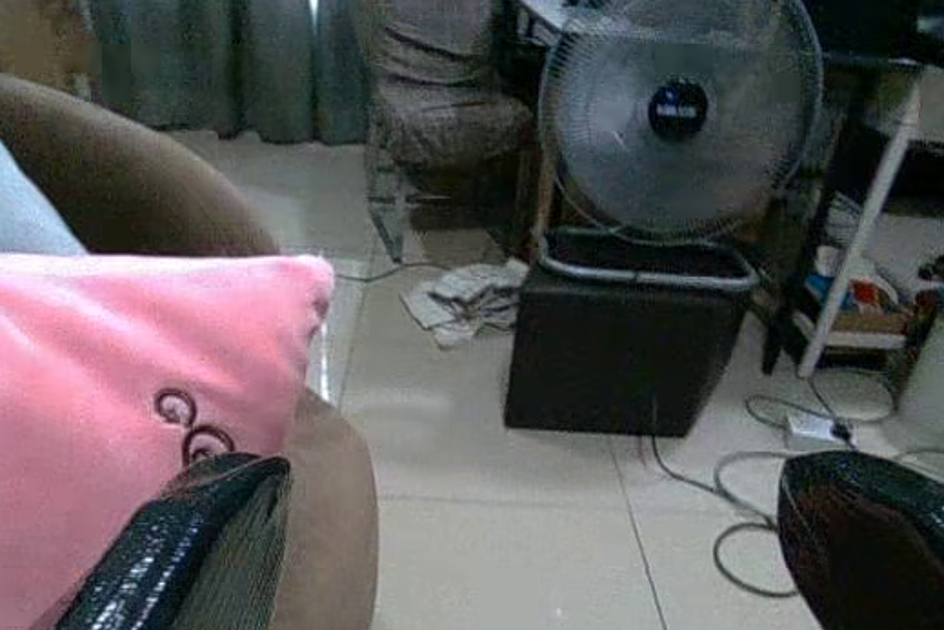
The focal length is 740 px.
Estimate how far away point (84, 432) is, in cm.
21.8
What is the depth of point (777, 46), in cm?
114.8
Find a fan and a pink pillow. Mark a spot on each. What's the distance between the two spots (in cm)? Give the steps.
Fan: at (681, 90), depth: about 117.7 cm
Pink pillow: at (66, 381), depth: about 21.7 cm
Difference in the image plane: about 67.8 cm
Depth difference = 117.7 - 21.7 = 96.0 cm
Total distance = sqrt(difference in the image plane^2 + depth difference^2) = sqrt(67.8^2 + 96.0^2) = 117.5 cm
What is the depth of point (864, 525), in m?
0.083
